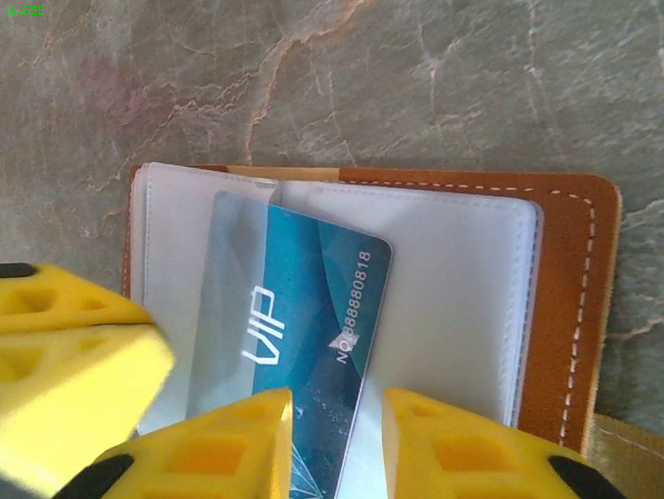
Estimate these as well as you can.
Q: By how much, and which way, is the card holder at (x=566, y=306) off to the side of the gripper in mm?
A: 40 millimetres right
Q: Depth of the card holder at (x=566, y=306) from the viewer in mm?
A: 76 millimetres
